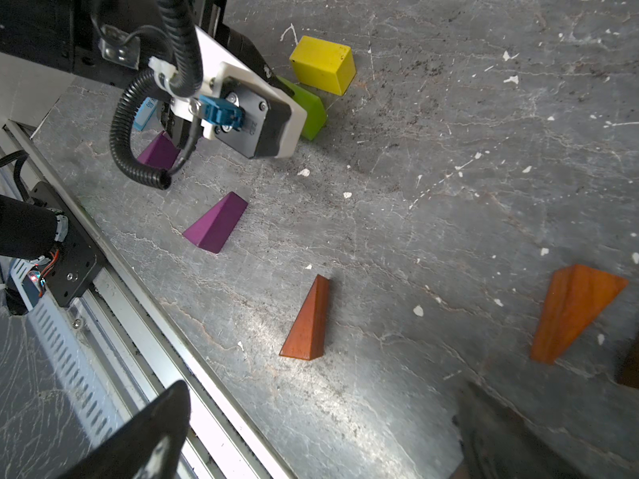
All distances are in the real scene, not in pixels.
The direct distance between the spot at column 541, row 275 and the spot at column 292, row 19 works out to 37 centimetres.
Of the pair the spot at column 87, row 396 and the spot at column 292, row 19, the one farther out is the spot at column 292, row 19.
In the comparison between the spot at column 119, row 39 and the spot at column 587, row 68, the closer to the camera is the spot at column 119, row 39.
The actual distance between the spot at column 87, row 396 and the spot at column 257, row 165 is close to 28 centimetres.
